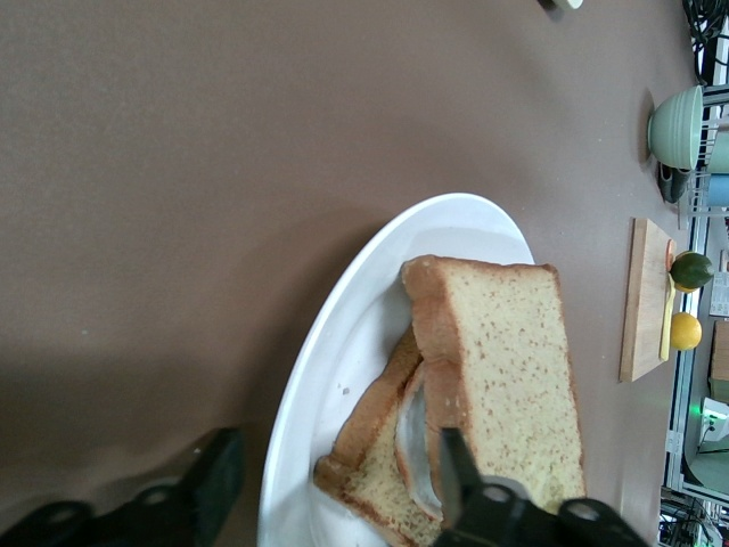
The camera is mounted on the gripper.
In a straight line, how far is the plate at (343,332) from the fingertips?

That's about 43 millimetres.

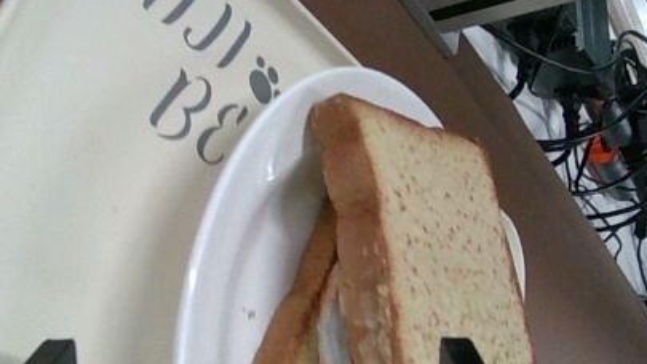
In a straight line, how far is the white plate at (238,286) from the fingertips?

That's about 66 millimetres.

